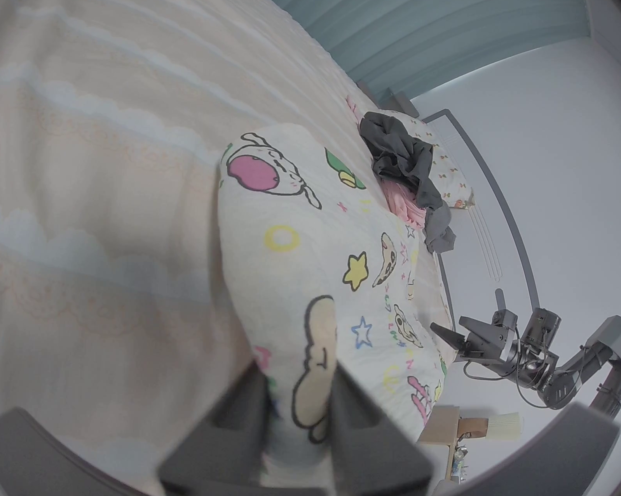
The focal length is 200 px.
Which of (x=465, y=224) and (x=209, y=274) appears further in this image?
(x=465, y=224)

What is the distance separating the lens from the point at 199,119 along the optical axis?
109 millimetres

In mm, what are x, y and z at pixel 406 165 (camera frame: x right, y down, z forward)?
(206, -175, 392)

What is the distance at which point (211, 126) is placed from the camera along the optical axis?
11.5 centimetres

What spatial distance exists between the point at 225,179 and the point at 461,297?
1.092 m

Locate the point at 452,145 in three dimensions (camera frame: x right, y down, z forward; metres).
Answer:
(0.891, -0.633, 1.033)

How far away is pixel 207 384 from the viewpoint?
0.238 ft

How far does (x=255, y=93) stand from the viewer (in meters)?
0.169

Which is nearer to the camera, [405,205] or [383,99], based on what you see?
[405,205]

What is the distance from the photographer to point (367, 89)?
4.142ft

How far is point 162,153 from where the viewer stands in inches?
3.35

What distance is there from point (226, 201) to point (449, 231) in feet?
3.157

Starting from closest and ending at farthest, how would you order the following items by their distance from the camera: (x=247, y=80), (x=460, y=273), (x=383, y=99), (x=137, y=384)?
(x=137, y=384), (x=247, y=80), (x=460, y=273), (x=383, y=99)

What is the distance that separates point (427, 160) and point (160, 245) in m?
0.547

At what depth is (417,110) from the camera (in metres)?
1.262

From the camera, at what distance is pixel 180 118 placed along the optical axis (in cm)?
9.8

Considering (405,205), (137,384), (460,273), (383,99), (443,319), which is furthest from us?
(383,99)

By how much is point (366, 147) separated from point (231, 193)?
0.448 m

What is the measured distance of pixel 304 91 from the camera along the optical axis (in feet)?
0.907

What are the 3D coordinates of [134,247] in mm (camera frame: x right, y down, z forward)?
(-74, -1, 67)

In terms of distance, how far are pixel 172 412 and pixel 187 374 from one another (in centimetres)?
1.8

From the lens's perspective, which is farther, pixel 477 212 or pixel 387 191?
pixel 477 212

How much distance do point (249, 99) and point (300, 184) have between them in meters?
0.114
